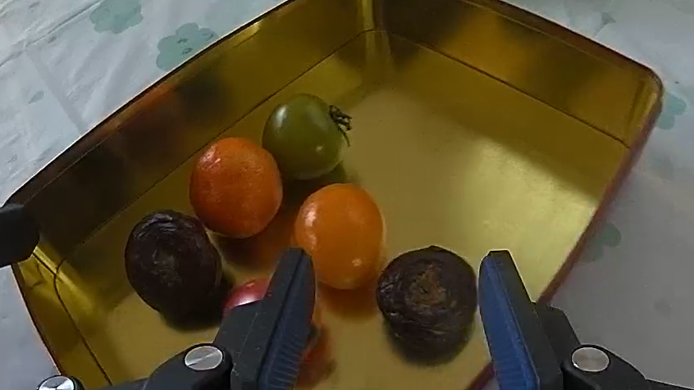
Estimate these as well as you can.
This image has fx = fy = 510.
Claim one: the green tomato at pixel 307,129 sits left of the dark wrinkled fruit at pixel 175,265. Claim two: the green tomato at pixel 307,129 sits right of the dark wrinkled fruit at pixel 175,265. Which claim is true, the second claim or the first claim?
the second claim

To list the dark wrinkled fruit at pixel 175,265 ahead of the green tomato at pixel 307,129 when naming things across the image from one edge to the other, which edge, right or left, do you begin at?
left

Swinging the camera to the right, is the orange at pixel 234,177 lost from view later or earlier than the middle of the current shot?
earlier

